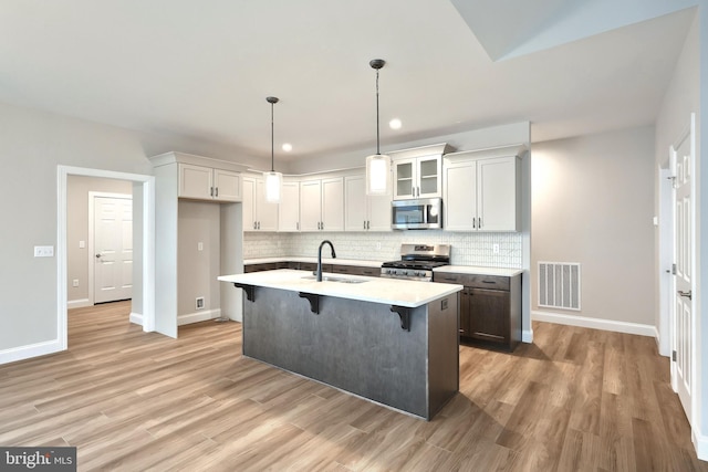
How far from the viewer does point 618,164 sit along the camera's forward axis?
4.80m

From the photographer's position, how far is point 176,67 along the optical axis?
2994 mm

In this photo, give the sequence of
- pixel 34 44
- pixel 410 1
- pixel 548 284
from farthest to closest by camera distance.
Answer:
pixel 548 284
pixel 34 44
pixel 410 1

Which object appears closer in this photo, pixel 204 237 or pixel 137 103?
pixel 137 103

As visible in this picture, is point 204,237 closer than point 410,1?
No

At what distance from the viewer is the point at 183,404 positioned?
2.88 meters

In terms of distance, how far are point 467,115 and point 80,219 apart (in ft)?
22.4

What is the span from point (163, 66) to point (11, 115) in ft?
7.07

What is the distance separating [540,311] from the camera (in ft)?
17.7

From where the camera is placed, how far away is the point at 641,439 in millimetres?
2373

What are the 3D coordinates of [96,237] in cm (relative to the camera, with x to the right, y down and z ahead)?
(-481, 2, 690)

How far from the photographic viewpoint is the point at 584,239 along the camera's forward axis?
5059 mm

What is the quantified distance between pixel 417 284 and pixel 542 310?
3.23m

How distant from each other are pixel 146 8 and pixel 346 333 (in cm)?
261

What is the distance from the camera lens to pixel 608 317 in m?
4.91

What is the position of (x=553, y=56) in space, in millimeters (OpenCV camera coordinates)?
(1491, -1338, 2758)

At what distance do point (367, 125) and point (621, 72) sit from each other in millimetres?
2575

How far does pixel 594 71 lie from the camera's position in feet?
9.87

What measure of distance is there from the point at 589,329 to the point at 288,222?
468 centimetres

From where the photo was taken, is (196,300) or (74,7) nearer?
(74,7)

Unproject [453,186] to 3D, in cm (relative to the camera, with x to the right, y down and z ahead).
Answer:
(125, -63, 468)

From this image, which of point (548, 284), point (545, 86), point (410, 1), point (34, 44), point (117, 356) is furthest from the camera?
point (548, 284)

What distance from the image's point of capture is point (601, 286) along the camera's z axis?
495 cm
